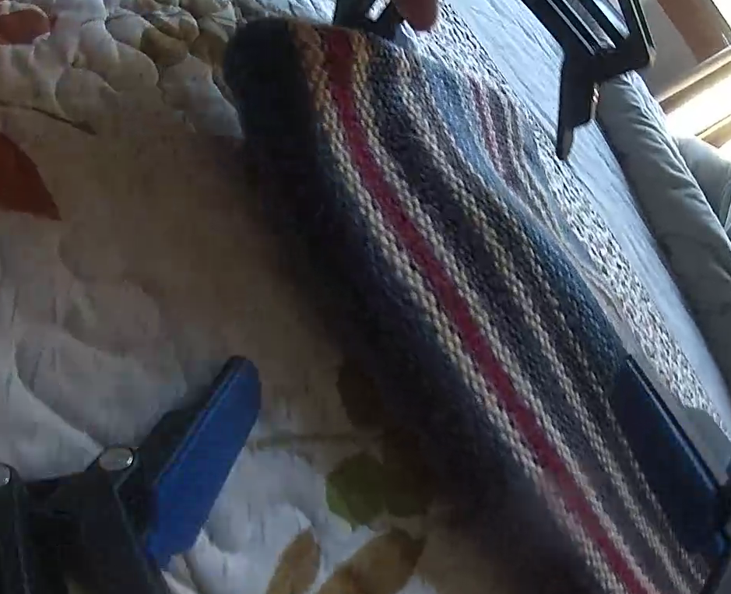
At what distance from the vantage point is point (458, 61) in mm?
364

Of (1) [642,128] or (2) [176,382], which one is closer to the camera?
(2) [176,382]

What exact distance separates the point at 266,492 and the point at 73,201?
0.276 ft

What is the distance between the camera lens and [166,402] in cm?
10.2

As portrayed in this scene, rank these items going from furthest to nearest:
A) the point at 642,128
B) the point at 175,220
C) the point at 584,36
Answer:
the point at 642,128 → the point at 584,36 → the point at 175,220

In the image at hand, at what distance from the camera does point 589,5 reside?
0.467 ft

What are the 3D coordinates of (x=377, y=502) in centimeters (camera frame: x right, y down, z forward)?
(0.2, 5.9, 12.8)

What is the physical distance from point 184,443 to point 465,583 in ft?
0.333

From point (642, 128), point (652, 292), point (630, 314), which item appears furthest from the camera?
point (642, 128)

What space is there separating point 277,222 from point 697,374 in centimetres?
51.5

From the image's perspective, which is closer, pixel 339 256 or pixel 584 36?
pixel 339 256

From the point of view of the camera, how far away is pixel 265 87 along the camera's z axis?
0.420 feet

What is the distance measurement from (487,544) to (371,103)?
0.150 m

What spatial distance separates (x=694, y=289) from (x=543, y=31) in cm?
58.7

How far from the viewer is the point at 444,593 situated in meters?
0.125

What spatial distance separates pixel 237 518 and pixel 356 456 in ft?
0.136

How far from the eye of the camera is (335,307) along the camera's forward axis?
5.87 inches

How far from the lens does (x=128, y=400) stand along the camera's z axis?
0.095m

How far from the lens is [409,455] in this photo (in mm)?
143

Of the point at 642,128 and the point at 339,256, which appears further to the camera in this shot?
the point at 642,128

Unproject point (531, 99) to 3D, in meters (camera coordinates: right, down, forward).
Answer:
(0.195, -0.234, 0.509)

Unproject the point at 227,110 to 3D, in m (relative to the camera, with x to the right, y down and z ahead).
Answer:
(-0.048, -0.061, 0.148)

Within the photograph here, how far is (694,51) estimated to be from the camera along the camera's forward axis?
1.294 m
